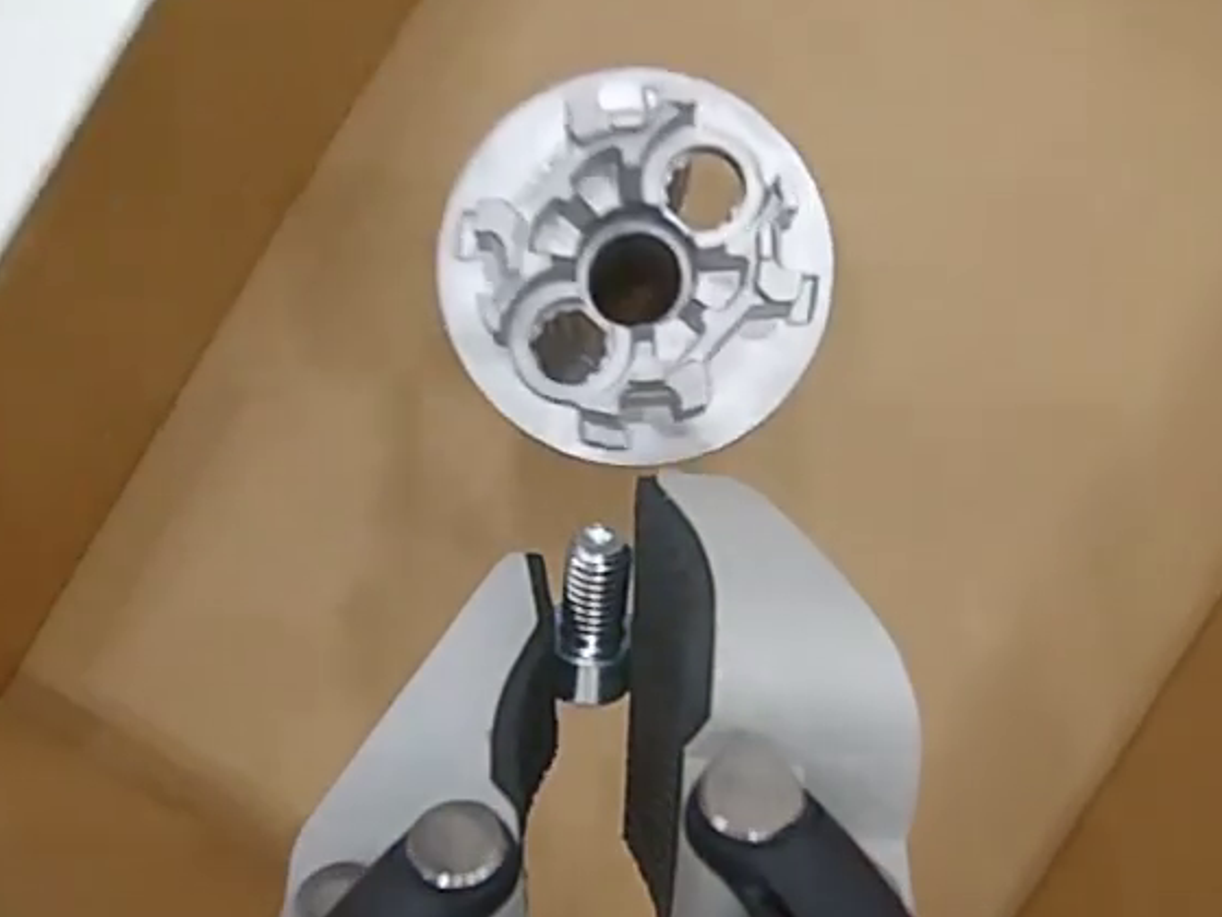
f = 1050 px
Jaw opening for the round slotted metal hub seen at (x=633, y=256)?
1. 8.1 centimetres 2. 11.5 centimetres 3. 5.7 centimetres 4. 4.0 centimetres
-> 3
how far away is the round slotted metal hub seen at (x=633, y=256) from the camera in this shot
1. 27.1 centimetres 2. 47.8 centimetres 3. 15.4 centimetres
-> 3
